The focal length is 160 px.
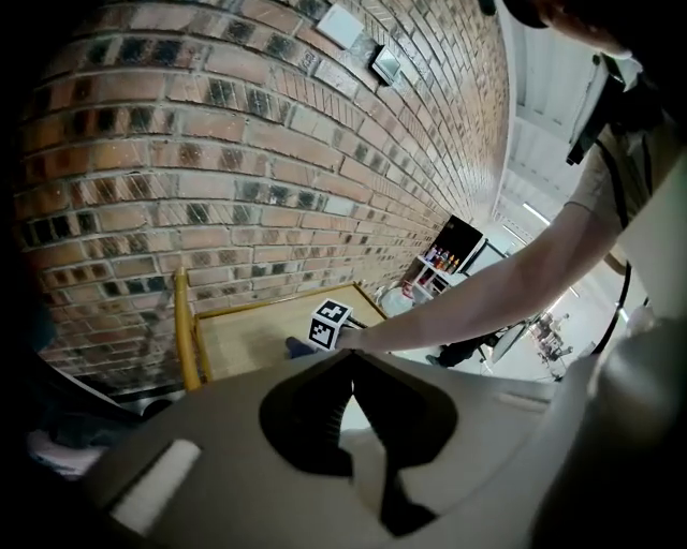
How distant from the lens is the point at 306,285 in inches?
26.77

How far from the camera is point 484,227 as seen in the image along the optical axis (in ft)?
11.972

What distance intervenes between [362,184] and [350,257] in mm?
341

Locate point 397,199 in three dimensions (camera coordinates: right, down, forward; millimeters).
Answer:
(221, -320, 668)

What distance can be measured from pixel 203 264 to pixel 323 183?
0.381 m

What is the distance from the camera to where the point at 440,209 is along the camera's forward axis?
106.1 centimetres

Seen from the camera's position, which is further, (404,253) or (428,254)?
(428,254)

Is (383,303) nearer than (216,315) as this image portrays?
No

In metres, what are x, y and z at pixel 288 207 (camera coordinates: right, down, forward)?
(-0.156, -0.170, 0.396)

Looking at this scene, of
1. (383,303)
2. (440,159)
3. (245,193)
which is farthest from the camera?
(383,303)

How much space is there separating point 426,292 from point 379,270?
64.6 centimetres

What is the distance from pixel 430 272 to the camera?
4.754 ft

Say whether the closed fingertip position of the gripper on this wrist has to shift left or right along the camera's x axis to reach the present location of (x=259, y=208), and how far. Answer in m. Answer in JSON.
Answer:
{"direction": "left", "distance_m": 0.220}

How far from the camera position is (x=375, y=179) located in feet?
1.674

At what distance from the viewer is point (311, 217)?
0.463 meters

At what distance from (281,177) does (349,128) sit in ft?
0.701

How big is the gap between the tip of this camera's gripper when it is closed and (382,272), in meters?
1.067

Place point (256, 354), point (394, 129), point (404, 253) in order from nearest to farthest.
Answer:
point (256, 354) < point (394, 129) < point (404, 253)

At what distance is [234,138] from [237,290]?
414 millimetres

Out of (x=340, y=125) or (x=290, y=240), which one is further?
(x=290, y=240)

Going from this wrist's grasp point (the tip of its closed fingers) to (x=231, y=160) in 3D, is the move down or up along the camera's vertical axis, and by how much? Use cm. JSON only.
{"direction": "up", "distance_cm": 27.2}

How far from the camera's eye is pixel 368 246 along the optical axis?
0.778m

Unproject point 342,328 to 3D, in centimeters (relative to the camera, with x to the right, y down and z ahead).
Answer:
(-1.0, 11.5, 31.7)

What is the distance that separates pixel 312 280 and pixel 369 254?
0.337 m

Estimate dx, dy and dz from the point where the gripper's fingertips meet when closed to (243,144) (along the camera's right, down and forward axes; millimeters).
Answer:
(-209, -301, 123)

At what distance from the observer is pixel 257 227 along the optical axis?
1.236 ft

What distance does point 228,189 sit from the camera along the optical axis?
0.272 metres
